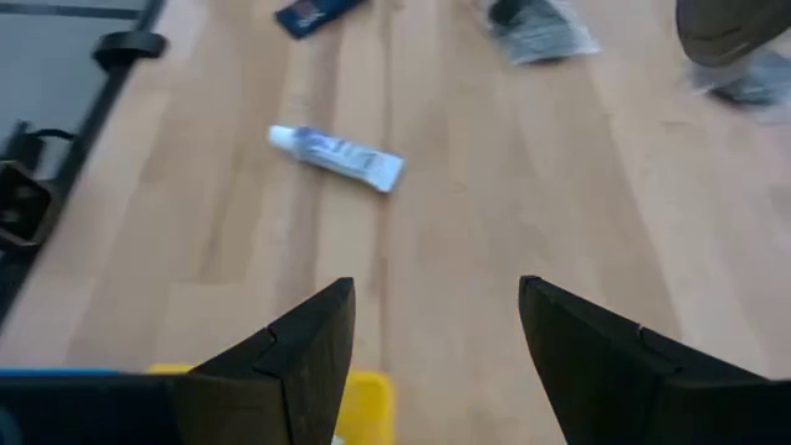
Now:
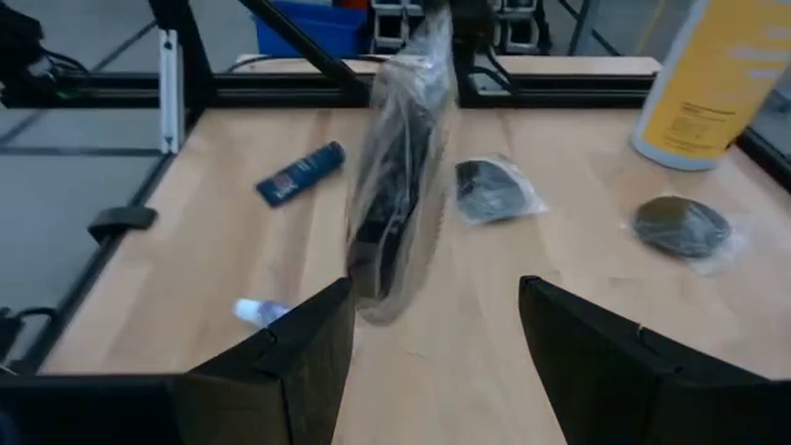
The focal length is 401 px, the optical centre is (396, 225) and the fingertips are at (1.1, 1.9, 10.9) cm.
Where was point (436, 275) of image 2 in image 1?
[480, 118]
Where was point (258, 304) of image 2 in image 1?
[293, 131]
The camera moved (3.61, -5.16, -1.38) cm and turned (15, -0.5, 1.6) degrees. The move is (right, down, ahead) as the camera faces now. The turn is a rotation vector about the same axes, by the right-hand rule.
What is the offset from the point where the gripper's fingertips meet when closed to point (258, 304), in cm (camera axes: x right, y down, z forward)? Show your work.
Same point in image 1: (293, 131)
Lens distortion: small
Without the rotation = (293, 131) rotated by (-15, 0.5, -1.6) degrees = (298, 240)
Shift in y = 240 - 304 = -64 px
Pixels from centre = 240 - 225 = 15 px
Depth = (focal length · move down - pixels from centre · move ahead) / shift = (401 · (-5.16) - 15 · (-1.38)) / (-64) = (-2069.16 - (-20.7)) / (-64) = -2048.46 / (-64) = 32.0 cm
Right of the camera = (x - centre x) · depth / focal length = (258 - 396) · 32.0 / 401 = -11.0 cm
Down from the camera = (y - centre y) · depth / focal length = (304 - 225) · 32.0 / 401 = 6.3 cm
Offset = (right, down, depth) - fingertips = (-11.0, 6.3, 32.0) - (1.1, 1.9, 10.9) = (-12.1, 4.4, 21.1) cm
Between the fingers? no
